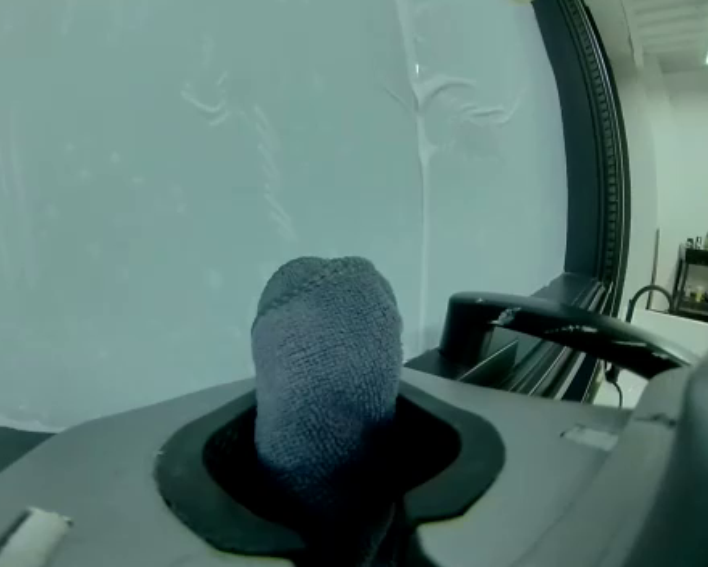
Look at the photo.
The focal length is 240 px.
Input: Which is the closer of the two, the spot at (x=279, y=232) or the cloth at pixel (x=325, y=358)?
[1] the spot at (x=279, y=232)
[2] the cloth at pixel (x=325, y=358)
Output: [2]
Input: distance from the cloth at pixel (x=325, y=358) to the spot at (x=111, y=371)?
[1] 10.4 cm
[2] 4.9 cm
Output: [1]
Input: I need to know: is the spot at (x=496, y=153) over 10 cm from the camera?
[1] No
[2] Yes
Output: [2]
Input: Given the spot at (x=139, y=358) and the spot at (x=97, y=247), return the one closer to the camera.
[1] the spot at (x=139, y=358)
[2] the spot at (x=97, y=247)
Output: [2]
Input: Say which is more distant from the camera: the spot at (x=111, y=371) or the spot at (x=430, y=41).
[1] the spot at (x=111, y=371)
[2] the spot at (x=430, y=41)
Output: [2]
